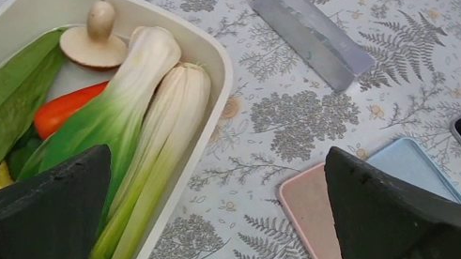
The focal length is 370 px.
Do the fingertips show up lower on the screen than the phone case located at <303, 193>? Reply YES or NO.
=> NO.
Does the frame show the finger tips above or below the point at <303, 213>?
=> Above.
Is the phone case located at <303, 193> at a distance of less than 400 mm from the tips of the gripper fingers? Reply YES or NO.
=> YES.
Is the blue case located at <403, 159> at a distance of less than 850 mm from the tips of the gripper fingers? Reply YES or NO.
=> YES.
